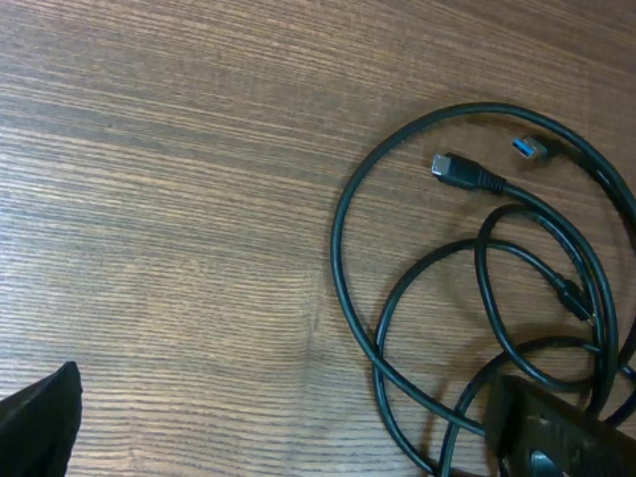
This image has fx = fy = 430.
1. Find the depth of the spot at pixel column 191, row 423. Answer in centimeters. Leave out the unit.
19.4
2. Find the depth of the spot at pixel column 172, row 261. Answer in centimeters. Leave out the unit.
19.7
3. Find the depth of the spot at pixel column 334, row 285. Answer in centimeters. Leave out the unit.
22.1
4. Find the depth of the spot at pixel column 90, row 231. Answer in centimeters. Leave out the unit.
18.7
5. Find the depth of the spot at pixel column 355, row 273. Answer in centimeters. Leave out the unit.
22.5
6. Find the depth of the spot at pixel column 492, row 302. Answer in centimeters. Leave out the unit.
23.4
